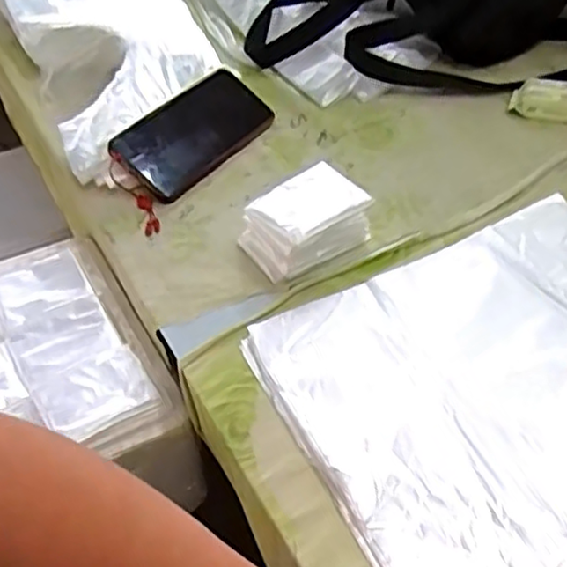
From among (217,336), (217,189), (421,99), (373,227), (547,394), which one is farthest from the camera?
(421,99)

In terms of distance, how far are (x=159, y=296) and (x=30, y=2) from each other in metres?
0.50

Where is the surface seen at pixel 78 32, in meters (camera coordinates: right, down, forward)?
(-0.223, -0.270, 0.786)

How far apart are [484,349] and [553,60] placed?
1.458 feet

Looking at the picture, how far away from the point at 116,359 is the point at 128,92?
280 millimetres

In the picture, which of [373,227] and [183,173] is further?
[183,173]

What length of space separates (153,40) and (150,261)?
0.914 ft

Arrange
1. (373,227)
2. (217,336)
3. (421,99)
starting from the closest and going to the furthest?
(217,336), (373,227), (421,99)

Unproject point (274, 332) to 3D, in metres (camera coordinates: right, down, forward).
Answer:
(-0.007, 0.039, 0.509)

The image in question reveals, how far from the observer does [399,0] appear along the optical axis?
0.78m

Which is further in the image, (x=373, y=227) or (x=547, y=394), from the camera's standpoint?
(x=373, y=227)

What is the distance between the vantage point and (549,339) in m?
0.48

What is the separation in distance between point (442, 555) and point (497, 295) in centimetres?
21.8

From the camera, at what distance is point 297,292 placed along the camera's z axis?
54.6 centimetres

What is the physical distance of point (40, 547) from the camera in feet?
0.93

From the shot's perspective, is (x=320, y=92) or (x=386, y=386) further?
(x=320, y=92)

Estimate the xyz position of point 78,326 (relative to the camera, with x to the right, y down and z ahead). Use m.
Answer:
(-0.179, 0.040, 0.594)

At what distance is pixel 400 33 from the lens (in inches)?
29.34

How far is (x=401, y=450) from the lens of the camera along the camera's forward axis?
42.4 cm

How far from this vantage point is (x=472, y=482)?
1.341 feet

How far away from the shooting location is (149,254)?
0.60 meters

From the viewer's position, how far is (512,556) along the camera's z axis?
37.3 centimetres

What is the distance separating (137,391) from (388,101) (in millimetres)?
402
